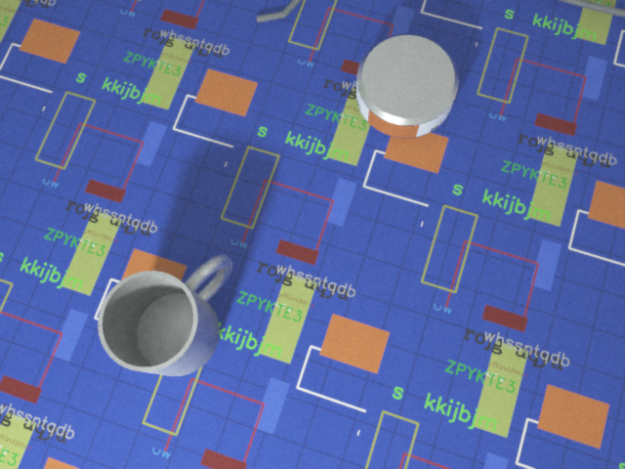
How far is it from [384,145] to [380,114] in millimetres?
35

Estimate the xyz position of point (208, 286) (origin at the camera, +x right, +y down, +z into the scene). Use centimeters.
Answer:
(-8.2, 4.1, 50.8)

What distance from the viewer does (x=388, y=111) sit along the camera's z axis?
0.528 meters

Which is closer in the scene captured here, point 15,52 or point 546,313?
point 546,313

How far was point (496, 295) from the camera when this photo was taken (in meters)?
0.521

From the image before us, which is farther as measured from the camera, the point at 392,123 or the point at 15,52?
the point at 15,52

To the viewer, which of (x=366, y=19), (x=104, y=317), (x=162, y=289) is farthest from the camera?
(x=366, y=19)

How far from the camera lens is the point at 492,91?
56.6 cm

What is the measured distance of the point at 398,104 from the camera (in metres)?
0.529

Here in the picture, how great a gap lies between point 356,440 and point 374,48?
1.050 ft

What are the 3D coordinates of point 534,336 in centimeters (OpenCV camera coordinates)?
(17.7, 8.1, 51.2)

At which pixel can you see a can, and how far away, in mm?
(406, 85), 533 mm

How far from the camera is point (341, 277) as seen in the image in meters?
0.530

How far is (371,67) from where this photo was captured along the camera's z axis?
53.8cm

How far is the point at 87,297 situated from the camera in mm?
535

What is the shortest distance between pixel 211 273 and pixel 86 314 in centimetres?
13.7

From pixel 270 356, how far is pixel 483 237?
200mm

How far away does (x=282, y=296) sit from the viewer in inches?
20.79
